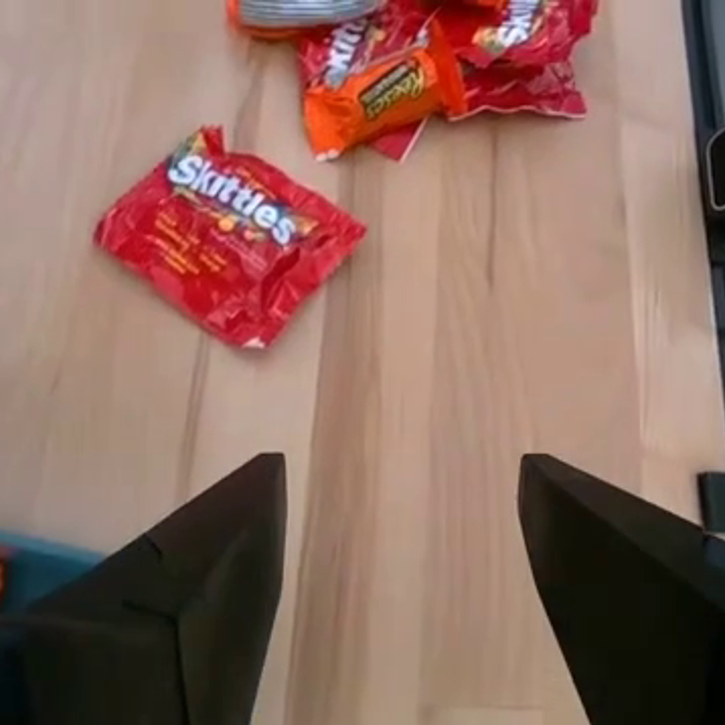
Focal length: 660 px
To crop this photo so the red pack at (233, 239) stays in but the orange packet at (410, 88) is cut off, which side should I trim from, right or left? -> right
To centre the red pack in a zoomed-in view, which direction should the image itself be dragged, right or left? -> right
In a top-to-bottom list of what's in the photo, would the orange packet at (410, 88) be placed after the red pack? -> no
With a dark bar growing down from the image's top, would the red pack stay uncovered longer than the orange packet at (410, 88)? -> yes
